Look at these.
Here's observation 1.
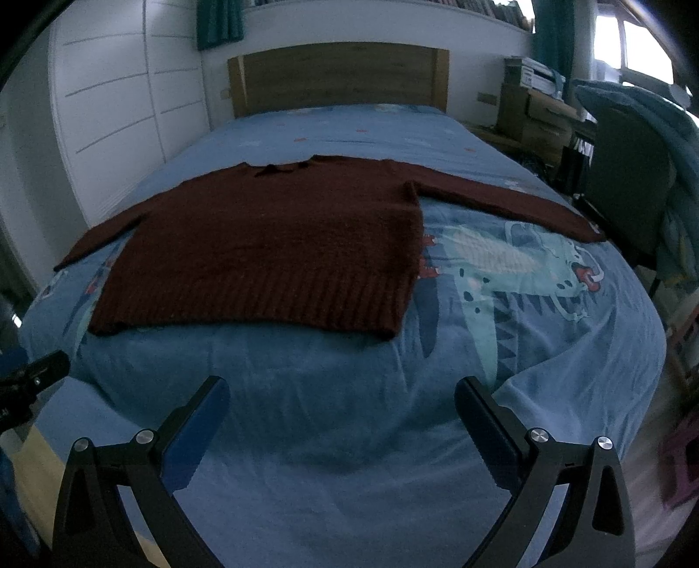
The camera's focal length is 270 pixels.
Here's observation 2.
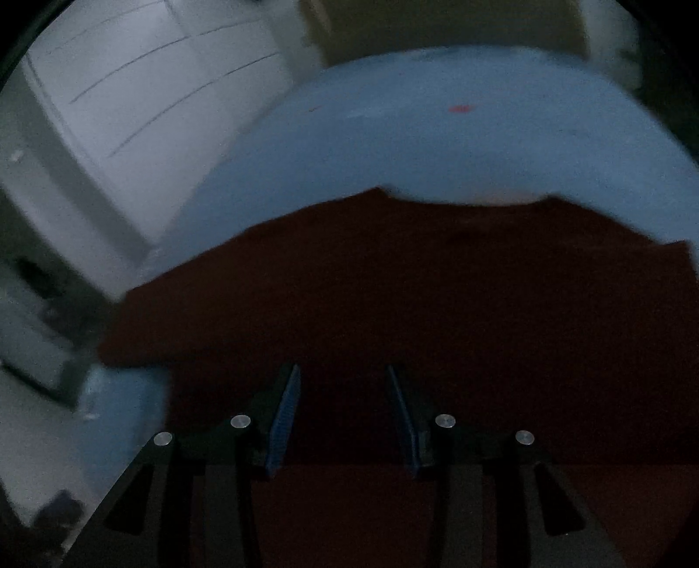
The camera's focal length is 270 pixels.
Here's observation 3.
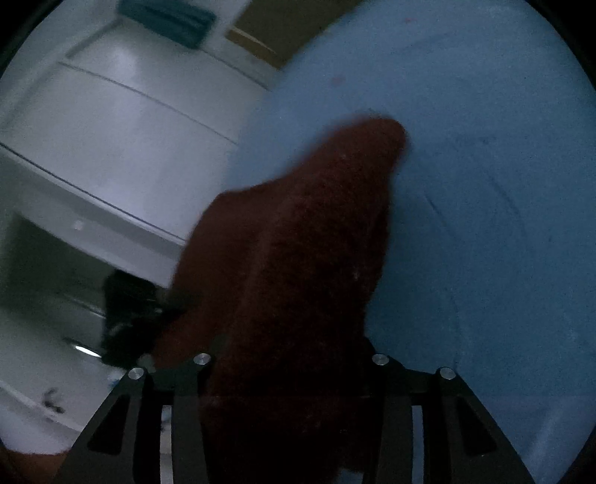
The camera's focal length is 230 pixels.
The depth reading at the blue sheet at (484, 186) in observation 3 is 96 mm.
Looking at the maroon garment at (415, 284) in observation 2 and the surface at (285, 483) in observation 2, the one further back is the maroon garment at (415, 284) in observation 2.
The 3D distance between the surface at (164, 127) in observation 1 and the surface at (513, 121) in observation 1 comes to 2419 mm.
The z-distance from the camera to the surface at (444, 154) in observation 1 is 643 mm.
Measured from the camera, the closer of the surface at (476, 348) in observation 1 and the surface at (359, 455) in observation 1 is the surface at (359, 455) in observation 1.
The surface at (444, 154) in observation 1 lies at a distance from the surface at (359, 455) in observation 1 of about 755 mm.
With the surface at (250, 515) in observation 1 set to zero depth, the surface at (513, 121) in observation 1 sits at 1222 mm.
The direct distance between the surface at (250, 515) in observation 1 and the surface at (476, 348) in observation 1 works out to 223 mm.
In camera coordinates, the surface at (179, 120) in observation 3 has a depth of 1139 mm.
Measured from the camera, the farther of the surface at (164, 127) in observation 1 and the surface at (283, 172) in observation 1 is the surface at (164, 127) in observation 1.
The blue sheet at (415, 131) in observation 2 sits 358 mm from the camera.
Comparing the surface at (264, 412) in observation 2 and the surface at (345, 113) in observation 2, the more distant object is the surface at (345, 113) in observation 2.
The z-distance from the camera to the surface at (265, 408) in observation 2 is 86 mm.
